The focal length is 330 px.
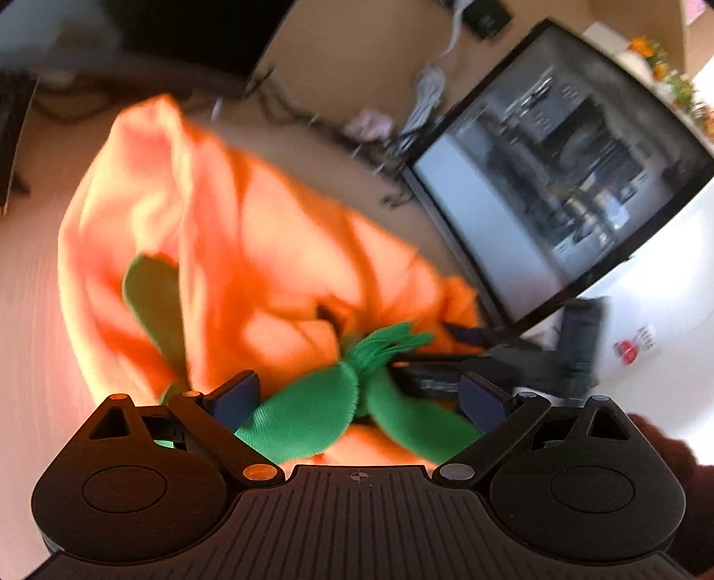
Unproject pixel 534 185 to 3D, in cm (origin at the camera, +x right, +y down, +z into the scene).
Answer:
(23.6, -13.8, 38.9)

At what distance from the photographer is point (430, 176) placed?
51.7 cm

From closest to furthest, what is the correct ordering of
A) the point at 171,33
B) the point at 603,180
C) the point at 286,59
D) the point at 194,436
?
the point at 194,436 → the point at 171,33 → the point at 603,180 → the point at 286,59

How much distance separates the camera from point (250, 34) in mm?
174

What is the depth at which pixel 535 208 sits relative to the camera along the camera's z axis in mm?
390

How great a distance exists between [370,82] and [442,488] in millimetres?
532

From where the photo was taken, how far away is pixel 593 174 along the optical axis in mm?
323

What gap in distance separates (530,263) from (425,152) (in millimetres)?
260

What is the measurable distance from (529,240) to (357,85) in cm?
34.2

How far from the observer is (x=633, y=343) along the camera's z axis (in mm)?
409

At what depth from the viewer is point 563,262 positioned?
35.8 cm

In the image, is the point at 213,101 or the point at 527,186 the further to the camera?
the point at 527,186

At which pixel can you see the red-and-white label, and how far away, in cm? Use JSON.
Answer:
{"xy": [636, 348], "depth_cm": 40.3}

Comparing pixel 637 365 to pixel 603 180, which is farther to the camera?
pixel 637 365

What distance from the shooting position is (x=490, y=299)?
43.5cm

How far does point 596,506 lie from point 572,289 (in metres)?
0.375

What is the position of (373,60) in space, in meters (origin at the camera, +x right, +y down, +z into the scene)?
(0.021, -0.341, 0.412)

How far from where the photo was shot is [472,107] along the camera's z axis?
450mm
